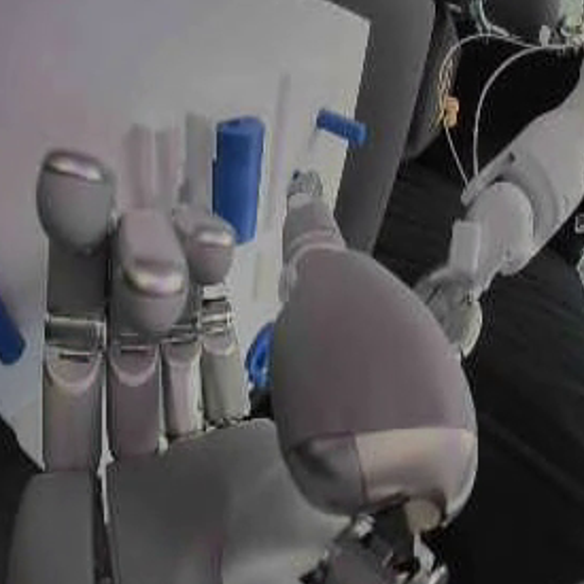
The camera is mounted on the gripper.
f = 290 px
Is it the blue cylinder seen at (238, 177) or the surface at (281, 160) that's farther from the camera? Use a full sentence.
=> For the blue cylinder seen at (238, 177) versus the surface at (281, 160), the deeper object is the surface at (281, 160).
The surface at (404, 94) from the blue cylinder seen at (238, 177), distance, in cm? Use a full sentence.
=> The real-world distance between the surface at (404, 94) and the blue cylinder seen at (238, 177) is approximately 50cm.
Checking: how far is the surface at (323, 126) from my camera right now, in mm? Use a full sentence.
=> In camera coordinates, the surface at (323, 126) has a depth of 240mm.
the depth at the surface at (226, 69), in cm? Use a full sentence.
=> In camera coordinates, the surface at (226, 69) has a depth of 14cm.
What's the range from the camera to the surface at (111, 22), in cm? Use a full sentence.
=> The distance between the lens and the surface at (111, 22) is 8cm.
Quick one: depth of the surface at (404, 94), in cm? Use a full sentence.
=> The distance between the lens and the surface at (404, 94) is 49cm.
